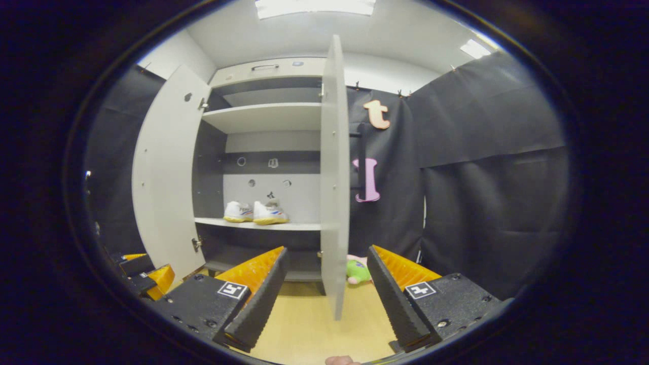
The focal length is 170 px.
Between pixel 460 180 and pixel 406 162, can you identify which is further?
pixel 406 162

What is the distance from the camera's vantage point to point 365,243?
988mm

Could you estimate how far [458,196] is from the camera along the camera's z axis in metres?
0.72

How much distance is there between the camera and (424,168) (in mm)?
967

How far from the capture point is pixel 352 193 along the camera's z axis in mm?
979

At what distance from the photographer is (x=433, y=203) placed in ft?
3.01

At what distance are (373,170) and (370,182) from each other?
86mm

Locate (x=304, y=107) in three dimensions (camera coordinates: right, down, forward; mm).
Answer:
(-69, -309, 497)

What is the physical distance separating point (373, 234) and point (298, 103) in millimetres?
942

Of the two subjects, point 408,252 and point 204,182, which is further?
point 408,252

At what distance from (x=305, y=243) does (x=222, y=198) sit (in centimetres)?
47.2

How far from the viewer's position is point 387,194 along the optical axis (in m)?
1.00

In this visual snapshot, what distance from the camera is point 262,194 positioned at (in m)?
0.72

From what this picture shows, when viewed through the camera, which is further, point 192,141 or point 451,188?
point 451,188

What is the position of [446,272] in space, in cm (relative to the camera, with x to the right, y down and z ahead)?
(83.5, 67.3, 71.7)

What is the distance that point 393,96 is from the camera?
41.07 inches

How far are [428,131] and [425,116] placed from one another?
0.13 meters

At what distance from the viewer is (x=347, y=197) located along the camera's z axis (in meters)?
0.22

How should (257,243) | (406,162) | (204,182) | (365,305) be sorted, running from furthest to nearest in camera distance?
(406,162) > (257,243) > (204,182) > (365,305)

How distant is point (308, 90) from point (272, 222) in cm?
61.8

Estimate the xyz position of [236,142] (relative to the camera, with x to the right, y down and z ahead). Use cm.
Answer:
(-44.5, -25.4, 70.2)

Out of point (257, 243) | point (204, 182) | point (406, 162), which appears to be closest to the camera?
point (204, 182)

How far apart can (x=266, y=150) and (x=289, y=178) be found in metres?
0.19
